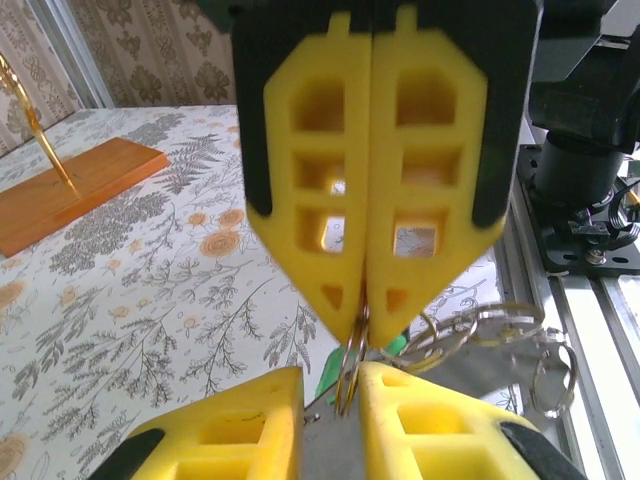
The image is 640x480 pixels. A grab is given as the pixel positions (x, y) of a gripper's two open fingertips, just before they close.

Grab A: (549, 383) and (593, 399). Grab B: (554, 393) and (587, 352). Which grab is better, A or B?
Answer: A

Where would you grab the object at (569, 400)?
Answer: [[535, 367], [609, 377]]

